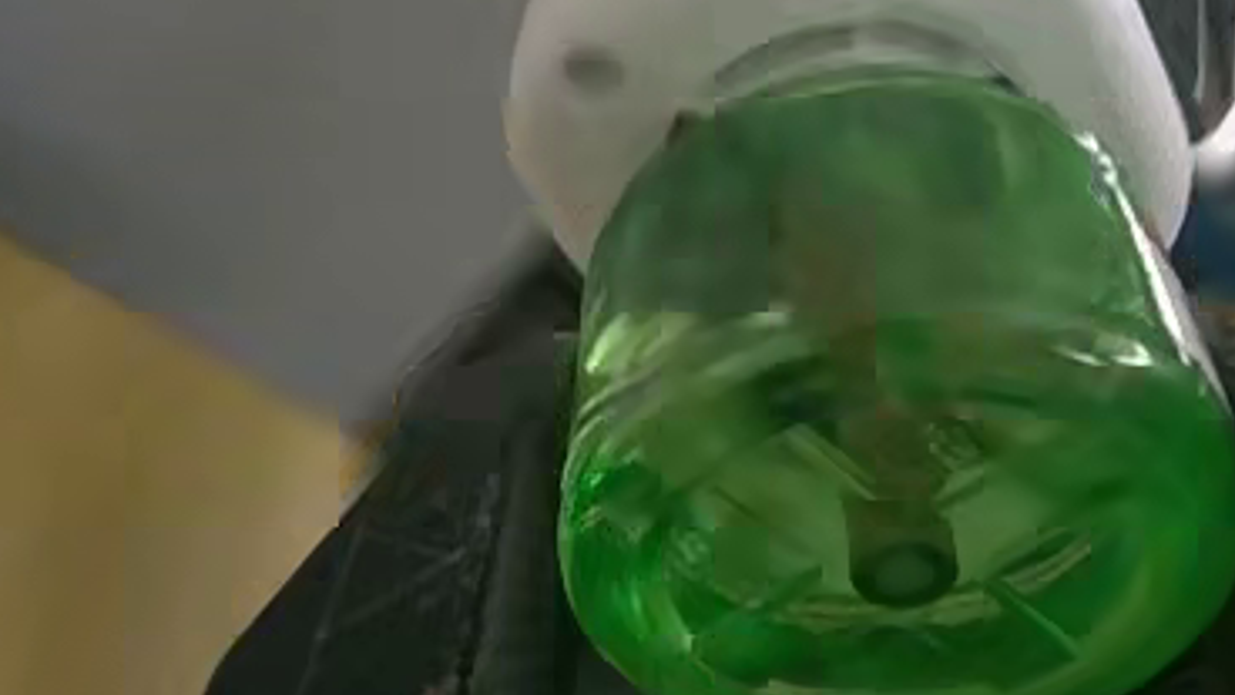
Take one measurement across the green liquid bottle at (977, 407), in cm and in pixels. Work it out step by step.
True size ≈ 3.8 cm
Edge pixels: (578, 407), (1223, 407)
Size in the image = 1223 − 578 = 645 px
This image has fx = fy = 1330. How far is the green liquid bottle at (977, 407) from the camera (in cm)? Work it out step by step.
Depth = focal length × true size ÷ size in the image = 1330 × 3.8 ÷ 645 = 7.8 cm
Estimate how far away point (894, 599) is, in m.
0.08
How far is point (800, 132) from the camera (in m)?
0.09
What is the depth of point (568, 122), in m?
0.11
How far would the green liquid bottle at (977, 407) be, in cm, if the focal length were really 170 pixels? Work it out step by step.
Depth = focal length × true size ÷ size in the image = 170 × 3.8 ÷ 645 = 1.0 cm
